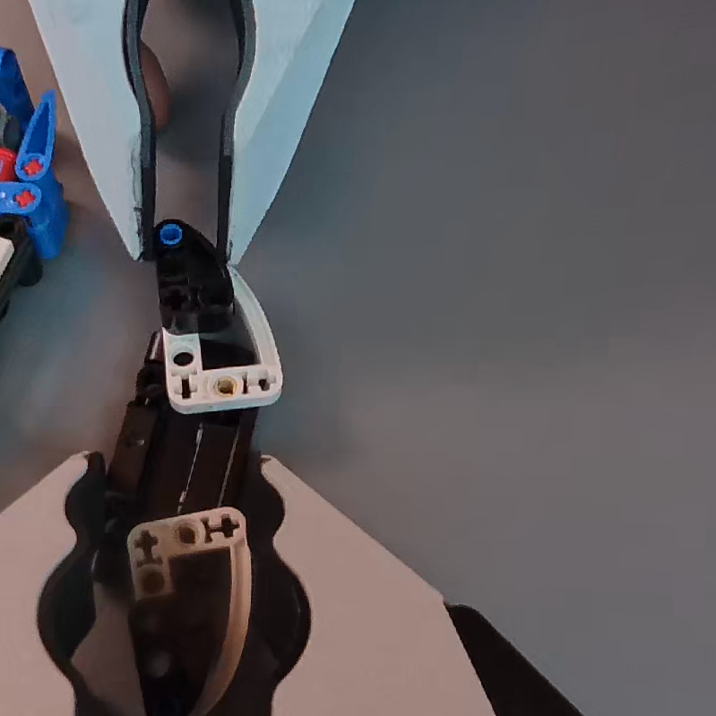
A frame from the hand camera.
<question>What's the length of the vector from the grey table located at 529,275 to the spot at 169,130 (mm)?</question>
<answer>94 millimetres</answer>
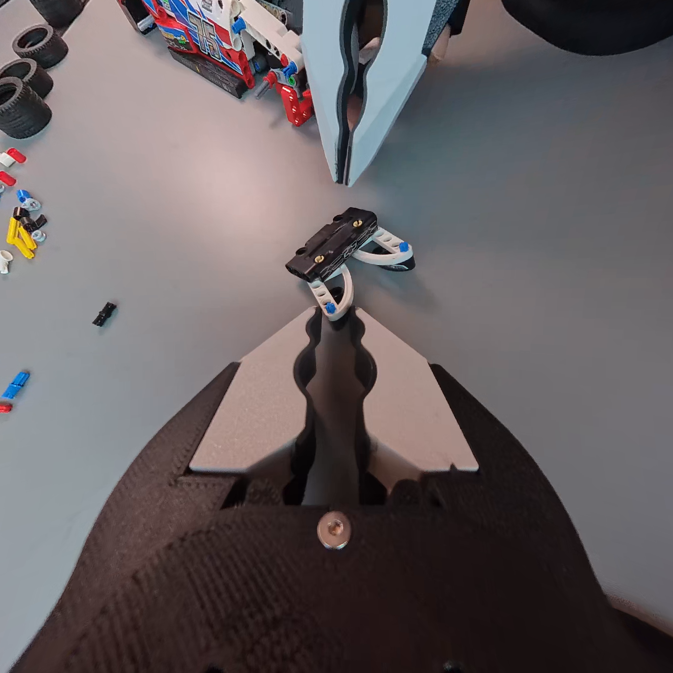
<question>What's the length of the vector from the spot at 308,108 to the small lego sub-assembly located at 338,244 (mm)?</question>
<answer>128 millimetres</answer>
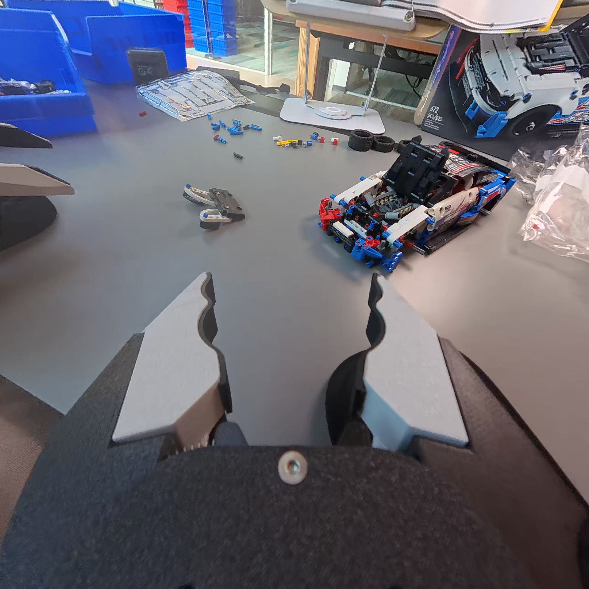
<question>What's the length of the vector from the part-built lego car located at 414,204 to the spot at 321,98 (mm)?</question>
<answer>2122 millimetres</answer>
